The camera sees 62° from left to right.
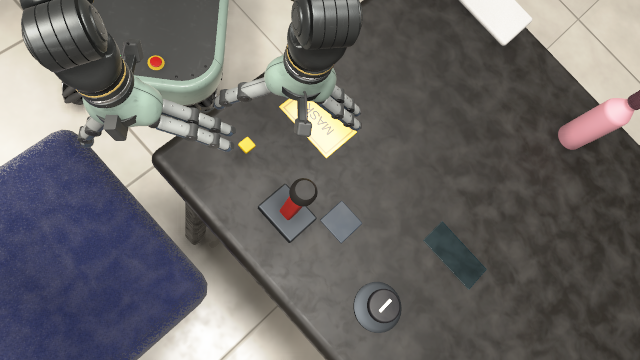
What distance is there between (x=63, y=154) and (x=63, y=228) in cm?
16.1

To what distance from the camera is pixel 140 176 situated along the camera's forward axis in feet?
5.583

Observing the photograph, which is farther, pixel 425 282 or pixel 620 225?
pixel 620 225

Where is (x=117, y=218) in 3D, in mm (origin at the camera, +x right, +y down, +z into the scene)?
(-427, 81, 1119)

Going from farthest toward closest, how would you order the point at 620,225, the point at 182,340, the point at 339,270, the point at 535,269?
the point at 182,340 → the point at 620,225 → the point at 535,269 → the point at 339,270

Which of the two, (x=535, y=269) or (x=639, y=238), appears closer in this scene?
(x=535, y=269)

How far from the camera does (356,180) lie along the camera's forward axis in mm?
1044

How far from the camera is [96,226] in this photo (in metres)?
1.104

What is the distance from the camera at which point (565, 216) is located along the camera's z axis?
3.722 ft

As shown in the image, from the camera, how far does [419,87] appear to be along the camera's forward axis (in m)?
1.141

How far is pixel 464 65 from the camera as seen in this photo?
1186 millimetres

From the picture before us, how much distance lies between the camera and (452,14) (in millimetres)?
1220

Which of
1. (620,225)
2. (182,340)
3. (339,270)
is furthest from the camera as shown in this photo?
(182,340)

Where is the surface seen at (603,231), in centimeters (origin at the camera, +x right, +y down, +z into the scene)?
(61.2, 11.1, 114.6)

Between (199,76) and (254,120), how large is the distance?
617 mm

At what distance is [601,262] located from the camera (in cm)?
112.3

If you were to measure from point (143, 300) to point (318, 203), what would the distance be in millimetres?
417

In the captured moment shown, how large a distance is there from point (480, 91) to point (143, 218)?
787 millimetres

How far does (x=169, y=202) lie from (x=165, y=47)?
0.482 m

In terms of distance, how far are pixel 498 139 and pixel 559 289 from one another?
334 millimetres

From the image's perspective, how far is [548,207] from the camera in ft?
3.710

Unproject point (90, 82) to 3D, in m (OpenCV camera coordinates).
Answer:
(-0.235, -0.100, 0.542)

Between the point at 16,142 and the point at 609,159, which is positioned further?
the point at 16,142
